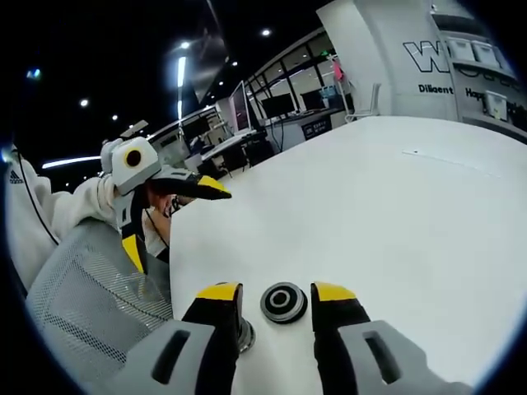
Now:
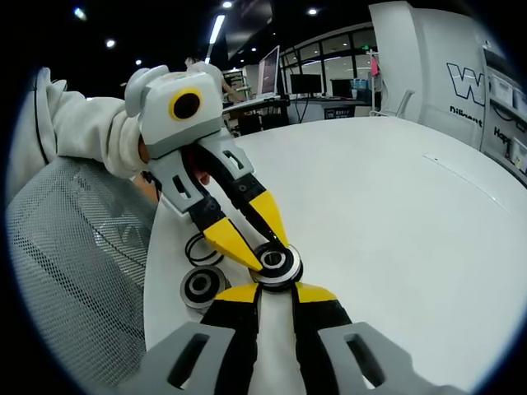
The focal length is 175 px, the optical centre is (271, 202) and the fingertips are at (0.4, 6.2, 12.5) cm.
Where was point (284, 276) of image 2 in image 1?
[291, 310]
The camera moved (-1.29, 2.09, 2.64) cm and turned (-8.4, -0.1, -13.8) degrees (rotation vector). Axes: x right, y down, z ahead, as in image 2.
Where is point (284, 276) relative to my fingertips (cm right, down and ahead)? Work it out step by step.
Same point in image 1: (291, 310)
Lens distortion: too large to triangulate
Depth by eye ~ 11.6 cm
Right of the camera ~ 0.9 cm
Down from the camera ~ 5.3 cm
Offset = (right, down, depth) - fingertips = (0.9, 5.3, 11.6) - (0.4, 6.2, 12.5) = (0.5, -0.9, -0.9) cm
Is that point where the fingertips would close? yes
